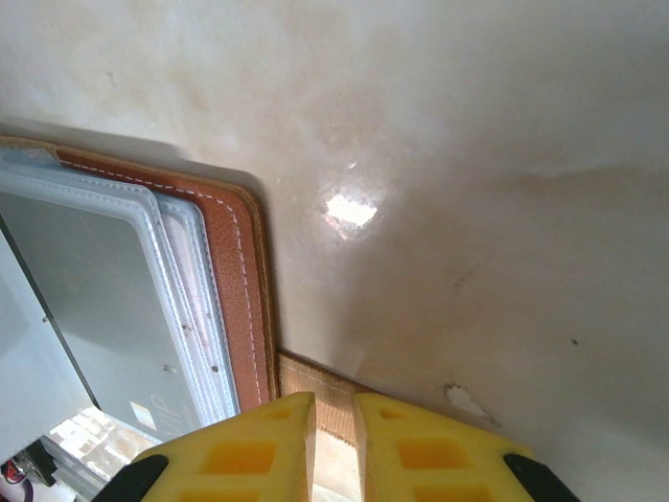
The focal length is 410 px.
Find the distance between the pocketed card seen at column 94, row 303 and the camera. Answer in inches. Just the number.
4
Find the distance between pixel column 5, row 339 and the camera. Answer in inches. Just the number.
5
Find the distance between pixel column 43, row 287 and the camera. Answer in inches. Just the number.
5
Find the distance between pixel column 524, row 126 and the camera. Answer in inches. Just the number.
2
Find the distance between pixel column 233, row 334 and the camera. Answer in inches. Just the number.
4
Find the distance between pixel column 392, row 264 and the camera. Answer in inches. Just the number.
3
